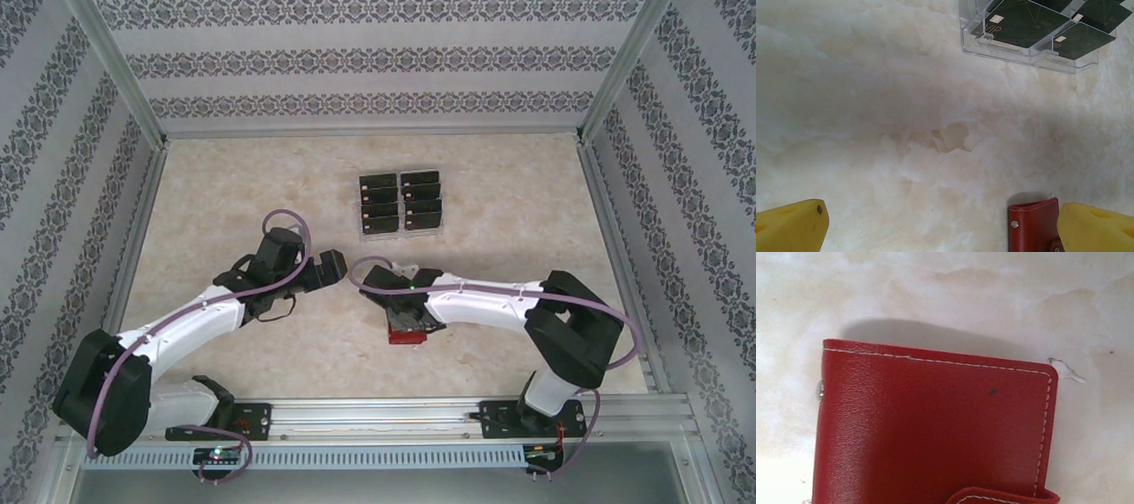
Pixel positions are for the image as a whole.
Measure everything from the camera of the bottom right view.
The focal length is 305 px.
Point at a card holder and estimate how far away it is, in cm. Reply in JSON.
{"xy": [929, 440], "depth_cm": 9.3}
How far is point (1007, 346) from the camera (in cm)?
10.9
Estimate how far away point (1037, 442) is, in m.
0.098
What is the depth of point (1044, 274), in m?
0.108
